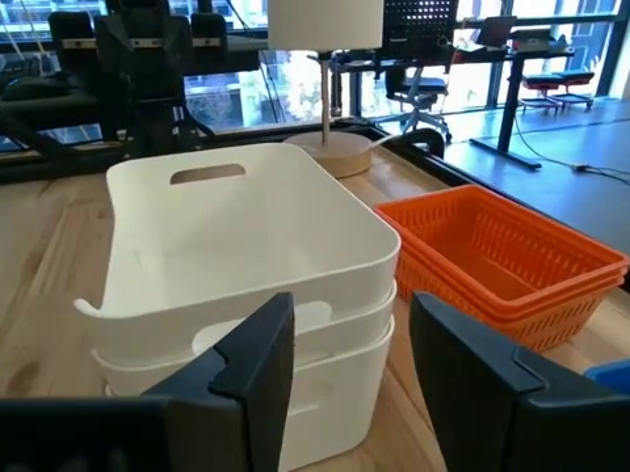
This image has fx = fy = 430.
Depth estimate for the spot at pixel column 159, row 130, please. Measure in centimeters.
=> 65.8
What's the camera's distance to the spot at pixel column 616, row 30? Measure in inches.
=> 160.6
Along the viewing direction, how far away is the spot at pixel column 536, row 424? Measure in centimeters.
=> 5.6
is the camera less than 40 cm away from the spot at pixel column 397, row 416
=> Yes.
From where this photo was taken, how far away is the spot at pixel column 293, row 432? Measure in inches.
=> 8.4
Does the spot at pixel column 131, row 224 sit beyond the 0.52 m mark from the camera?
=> No.
